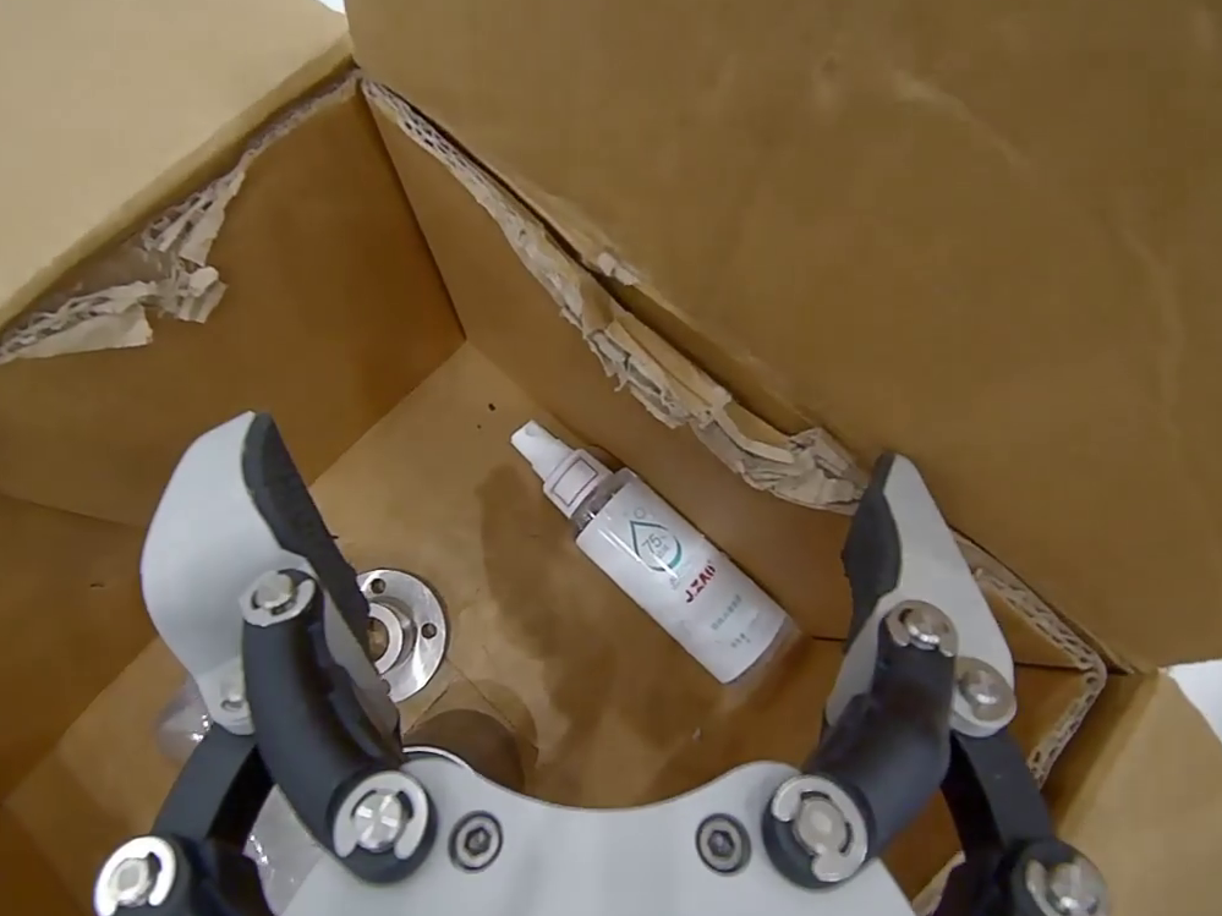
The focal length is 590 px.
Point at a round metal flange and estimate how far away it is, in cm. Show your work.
Pixel: (409, 638)
Edge pixels: (401, 571), (406, 699)
Apparent span = sqrt((406 - 401)**2 + (699 - 571)**2) = 128 px
True span ~ 5.5 cm
Depth = focal length * true span / apparent span = 590 * 5.5 / 128 = 25.4 cm
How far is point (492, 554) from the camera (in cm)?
27.9
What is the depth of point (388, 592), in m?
0.260
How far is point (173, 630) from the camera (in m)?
0.081
